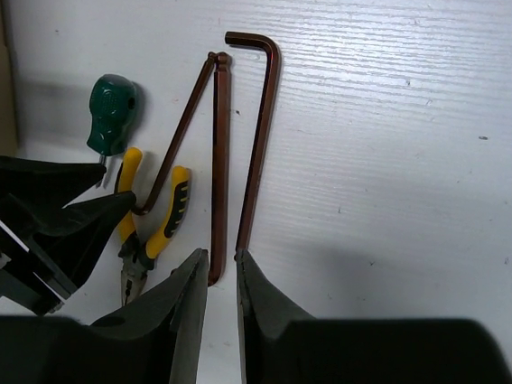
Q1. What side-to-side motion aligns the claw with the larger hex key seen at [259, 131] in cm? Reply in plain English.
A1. Should be 2.1 cm right.

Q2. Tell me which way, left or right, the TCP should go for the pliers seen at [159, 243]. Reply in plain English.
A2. It's left for the pliers seen at [159, 243].

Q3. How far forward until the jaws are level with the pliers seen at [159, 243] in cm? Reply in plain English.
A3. Around 8.4 cm forward.

